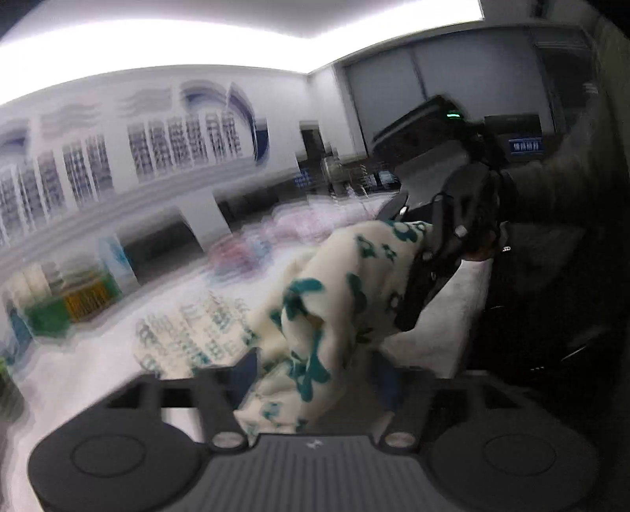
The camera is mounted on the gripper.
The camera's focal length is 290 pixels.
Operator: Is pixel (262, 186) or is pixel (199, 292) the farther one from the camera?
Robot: pixel (262, 186)
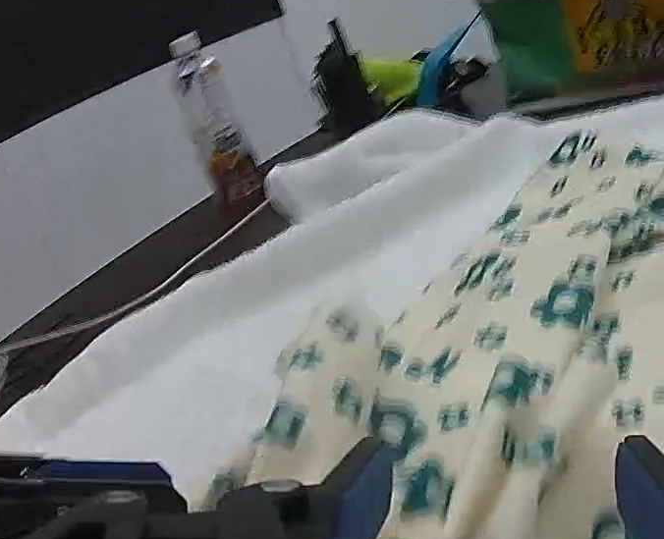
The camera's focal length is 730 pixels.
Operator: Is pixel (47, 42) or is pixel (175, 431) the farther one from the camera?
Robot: pixel (47, 42)
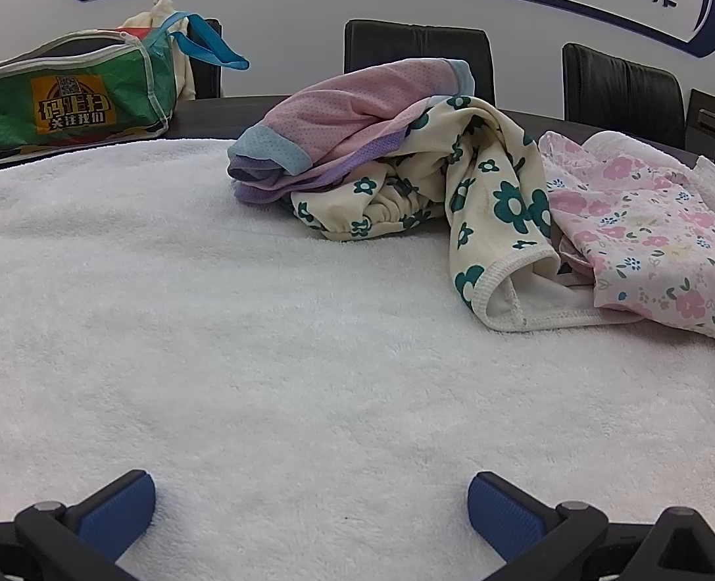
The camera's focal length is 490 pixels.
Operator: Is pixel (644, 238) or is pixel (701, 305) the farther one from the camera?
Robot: pixel (644, 238)
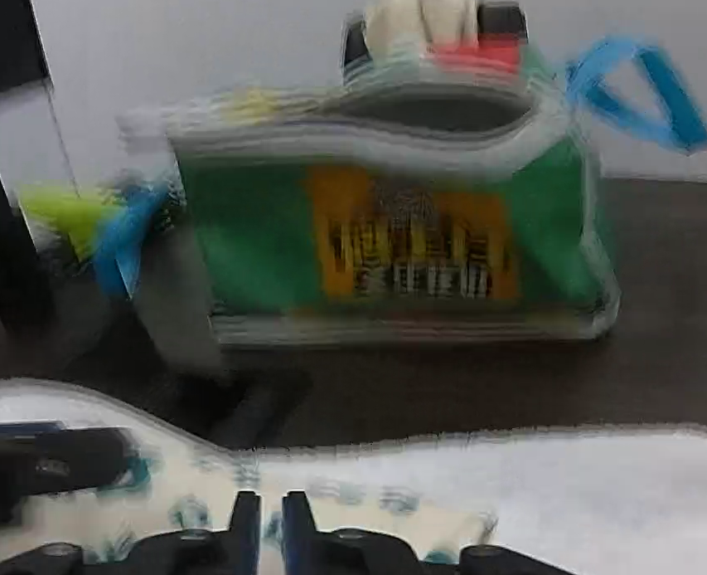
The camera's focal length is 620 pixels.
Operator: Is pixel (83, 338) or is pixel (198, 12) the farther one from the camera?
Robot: pixel (198, 12)
